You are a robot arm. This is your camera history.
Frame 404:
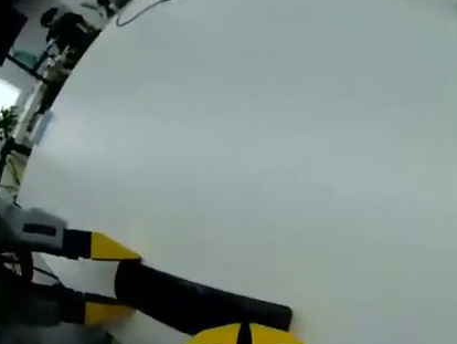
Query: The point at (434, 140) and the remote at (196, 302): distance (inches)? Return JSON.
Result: {"answer_in": 7.8}
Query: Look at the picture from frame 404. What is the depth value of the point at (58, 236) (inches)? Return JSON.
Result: {"answer_in": 5.2}
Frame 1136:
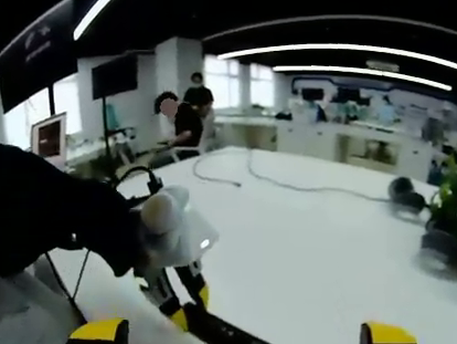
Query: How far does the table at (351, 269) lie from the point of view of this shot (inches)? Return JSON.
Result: {"answer_in": 14.4}
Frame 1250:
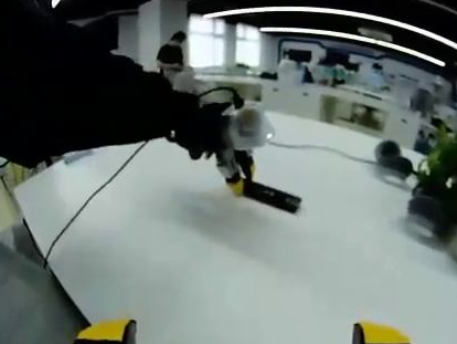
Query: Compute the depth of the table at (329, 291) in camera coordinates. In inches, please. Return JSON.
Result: {"answer_in": 10.6}
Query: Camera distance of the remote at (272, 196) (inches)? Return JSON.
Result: {"answer_in": 18.0}
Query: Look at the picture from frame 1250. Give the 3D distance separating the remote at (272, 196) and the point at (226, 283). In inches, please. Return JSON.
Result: {"answer_in": 8.5}
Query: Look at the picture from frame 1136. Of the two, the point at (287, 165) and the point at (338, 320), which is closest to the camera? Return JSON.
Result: {"answer": "point at (338, 320)"}
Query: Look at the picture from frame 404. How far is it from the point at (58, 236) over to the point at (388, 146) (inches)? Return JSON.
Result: {"answer_in": 9.3}
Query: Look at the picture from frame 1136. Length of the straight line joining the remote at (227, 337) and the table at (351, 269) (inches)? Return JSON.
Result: {"answer_in": 10.5}
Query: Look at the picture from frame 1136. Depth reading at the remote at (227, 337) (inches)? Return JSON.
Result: {"answer_in": 9.5}
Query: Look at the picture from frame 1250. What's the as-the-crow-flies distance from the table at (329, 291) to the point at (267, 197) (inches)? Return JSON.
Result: {"answer_in": 9.0}
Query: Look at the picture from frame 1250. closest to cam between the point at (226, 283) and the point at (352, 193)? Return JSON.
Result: {"answer": "point at (226, 283)"}
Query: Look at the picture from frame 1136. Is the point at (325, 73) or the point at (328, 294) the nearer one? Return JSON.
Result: {"answer": "point at (328, 294)"}
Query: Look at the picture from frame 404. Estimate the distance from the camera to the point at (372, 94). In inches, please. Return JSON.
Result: {"answer_in": 5.7}
